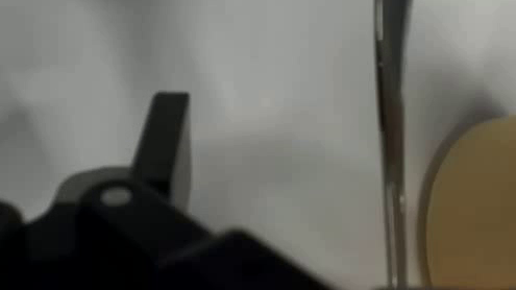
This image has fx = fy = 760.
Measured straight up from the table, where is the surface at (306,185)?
0.000m
